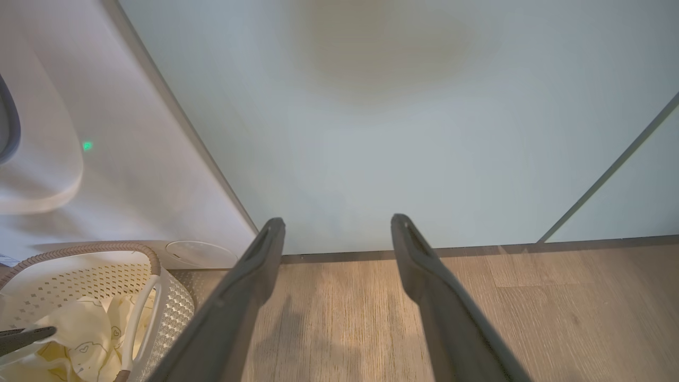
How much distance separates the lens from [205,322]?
0.200 ft

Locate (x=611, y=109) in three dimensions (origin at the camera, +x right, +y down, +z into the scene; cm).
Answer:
(22.8, -7.0, 20.6)

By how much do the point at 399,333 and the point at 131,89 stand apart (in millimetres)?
447

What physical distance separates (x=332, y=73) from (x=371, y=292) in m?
0.373

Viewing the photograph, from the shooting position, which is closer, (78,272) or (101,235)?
(101,235)

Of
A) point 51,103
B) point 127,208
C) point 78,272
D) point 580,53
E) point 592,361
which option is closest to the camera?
point 580,53

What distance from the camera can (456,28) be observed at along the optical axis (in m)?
0.160

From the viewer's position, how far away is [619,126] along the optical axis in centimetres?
22.0

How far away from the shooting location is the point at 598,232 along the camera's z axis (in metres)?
0.371

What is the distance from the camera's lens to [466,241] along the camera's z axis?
39.0 centimetres

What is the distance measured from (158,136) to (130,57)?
7.1 cm

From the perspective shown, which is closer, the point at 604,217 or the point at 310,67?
the point at 310,67

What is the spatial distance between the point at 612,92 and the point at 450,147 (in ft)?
0.421

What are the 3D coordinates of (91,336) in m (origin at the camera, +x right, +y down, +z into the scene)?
(-0.342, 0.200, 0.338)

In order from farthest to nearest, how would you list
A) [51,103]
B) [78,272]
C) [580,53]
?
[78,272] → [51,103] → [580,53]

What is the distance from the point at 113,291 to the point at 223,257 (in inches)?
9.52

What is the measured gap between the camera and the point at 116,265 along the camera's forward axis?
0.406 metres

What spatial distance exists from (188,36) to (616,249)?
0.704m

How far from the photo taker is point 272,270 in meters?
0.087

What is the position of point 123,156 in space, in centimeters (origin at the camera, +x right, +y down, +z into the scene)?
(-20.6, -3.4, 24.2)

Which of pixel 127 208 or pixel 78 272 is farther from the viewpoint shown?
pixel 78 272

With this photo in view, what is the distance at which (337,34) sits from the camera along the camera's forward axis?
16.2 centimetres

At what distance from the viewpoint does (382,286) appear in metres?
0.450
